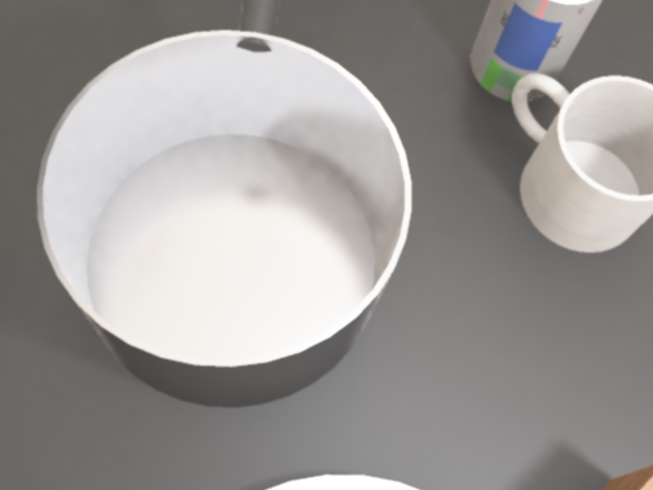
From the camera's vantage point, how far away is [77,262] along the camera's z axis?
1.750ft

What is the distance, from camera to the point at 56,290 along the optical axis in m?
0.560

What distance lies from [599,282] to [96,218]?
340 mm

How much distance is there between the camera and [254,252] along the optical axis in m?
0.575

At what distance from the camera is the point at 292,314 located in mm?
561

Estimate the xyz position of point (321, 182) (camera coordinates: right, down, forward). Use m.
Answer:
(-0.003, -0.043, 0.598)

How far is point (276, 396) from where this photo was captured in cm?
53.1

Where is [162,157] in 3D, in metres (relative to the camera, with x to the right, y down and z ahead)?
(-0.112, -0.060, 0.597)

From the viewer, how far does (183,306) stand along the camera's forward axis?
558mm

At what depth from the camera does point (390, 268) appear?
45.8cm

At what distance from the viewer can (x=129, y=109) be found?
1.750 ft

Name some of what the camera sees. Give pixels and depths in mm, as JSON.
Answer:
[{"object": "pot", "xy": [227, 197], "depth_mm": 589}, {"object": "can", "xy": [540, 4], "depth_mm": 537}, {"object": "mug", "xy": [611, 150], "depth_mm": 623}]
